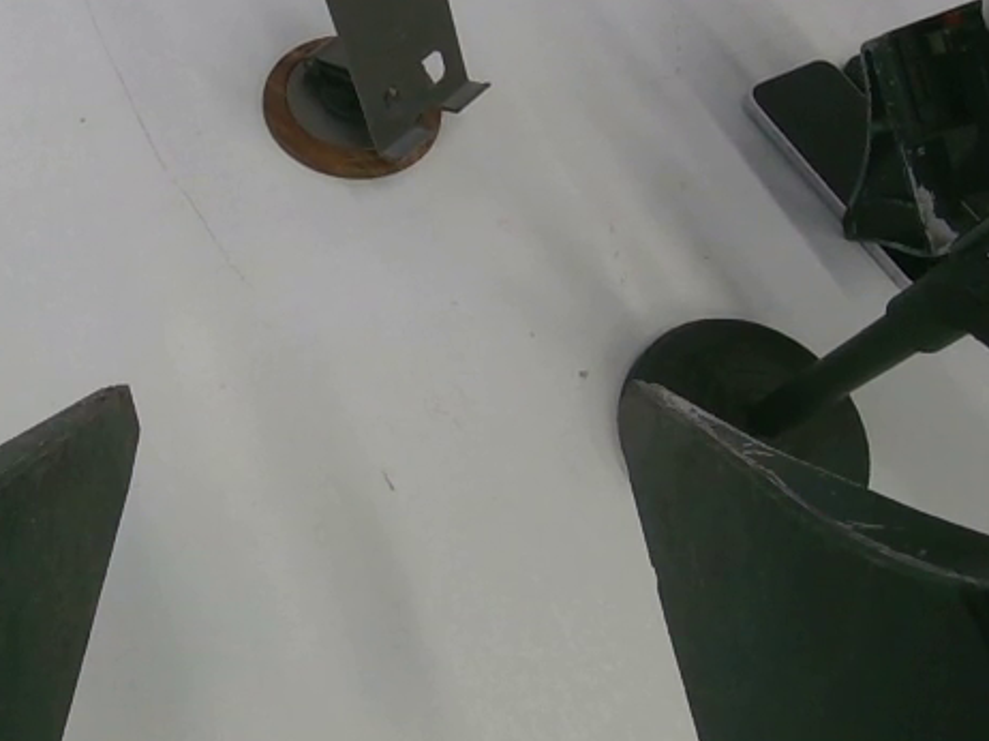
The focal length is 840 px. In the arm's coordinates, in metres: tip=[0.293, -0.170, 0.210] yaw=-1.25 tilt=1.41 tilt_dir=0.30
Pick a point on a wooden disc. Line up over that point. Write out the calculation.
Wooden disc: at (335, 159)
Where the gripper would land: (316, 591)
Gap right in the picture ≈ 0.000 m
Gap up in the picture ≈ 0.204 m
Picture right, in the arm's axes = (cos(yaw), sin(yaw)) = (cos(-1.25), sin(-1.25)) = (0.315, -0.949)
Picture up, in the arm's axes = (-sin(yaw), cos(yaw)) = (0.949, 0.315)
Move = gap right × picture right + gap up × picture up = 0.000 × (0.315, -0.949) + 0.204 × (0.949, 0.315) = (0.194, 0.064) m
New position = tip + move = (0.293, -0.170) + (0.194, 0.064) = (0.487, -0.106) m
Distance to move = √(0.194² + 0.064²) = 0.204 m
Already lined up (within 0.02 m)? 0.204 ≥ 0.02, so no
